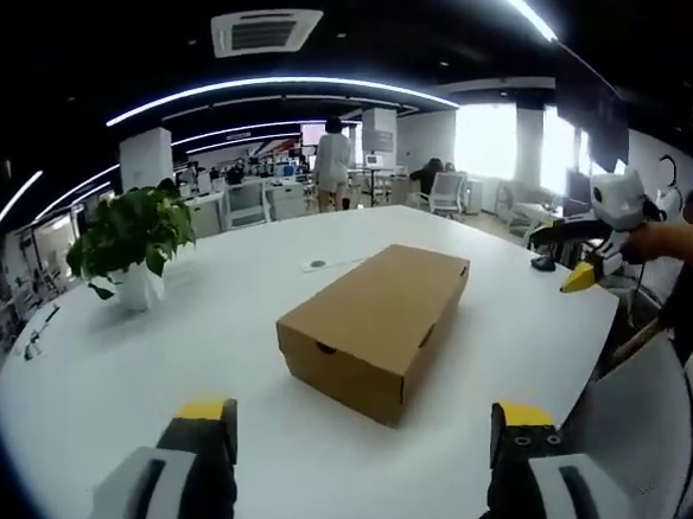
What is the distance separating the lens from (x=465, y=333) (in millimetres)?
358

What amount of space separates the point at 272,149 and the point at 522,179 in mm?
5798

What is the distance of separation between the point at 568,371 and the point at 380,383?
31.8cm

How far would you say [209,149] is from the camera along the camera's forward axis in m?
5.377

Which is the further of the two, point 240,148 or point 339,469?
point 240,148

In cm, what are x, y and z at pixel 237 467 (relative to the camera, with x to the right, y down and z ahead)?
(-12.0, 20.9, 17.4)

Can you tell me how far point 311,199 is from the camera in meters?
3.432

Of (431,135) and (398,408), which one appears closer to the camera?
(398,408)

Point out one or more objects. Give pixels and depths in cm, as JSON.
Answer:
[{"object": "closed shoe box", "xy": [375, 326], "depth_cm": 24.7}]

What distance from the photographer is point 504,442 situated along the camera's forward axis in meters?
0.057

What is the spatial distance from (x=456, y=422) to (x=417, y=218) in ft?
3.091

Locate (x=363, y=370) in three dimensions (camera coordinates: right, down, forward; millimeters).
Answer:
(15, 99, 208)

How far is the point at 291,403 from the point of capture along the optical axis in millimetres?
259

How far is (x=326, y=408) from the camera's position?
253 mm

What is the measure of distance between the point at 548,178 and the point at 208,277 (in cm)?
471.2

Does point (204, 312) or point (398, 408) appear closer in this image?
point (398, 408)

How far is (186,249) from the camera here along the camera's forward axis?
34.29 inches

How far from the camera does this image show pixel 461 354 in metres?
0.316
